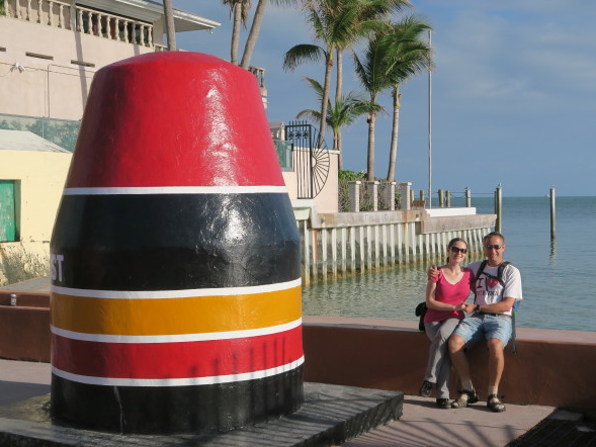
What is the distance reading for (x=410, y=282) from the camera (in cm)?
3192

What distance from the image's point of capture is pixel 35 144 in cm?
1760

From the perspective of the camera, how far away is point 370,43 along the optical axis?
44238mm

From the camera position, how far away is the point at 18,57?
26.4 m

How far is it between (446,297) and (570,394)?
123cm

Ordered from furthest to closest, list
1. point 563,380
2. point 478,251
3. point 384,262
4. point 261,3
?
point 478,251 > point 384,262 > point 261,3 > point 563,380

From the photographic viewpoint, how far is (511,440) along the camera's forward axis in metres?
6.35

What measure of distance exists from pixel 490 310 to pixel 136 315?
9.84ft

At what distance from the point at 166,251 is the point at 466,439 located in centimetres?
251

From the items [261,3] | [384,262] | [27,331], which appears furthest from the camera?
[384,262]

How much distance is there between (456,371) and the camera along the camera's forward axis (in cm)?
729

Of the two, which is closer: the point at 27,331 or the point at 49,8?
the point at 27,331

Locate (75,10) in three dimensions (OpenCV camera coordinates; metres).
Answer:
(-7.36, -7.04, 29.76)

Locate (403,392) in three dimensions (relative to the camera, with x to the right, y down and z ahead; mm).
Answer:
(862, 1388, 7367)

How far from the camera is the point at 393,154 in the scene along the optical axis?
48.5 m

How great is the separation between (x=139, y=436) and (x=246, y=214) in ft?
5.32

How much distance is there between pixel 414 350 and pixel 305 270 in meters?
22.2

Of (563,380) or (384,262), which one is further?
(384,262)

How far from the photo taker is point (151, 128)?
19.9 feet

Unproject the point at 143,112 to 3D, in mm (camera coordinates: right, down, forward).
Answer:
(-1053, -754, 6122)

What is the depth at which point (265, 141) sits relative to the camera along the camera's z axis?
21.5ft

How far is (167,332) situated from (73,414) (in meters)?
0.95

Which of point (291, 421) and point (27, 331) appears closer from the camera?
point (291, 421)
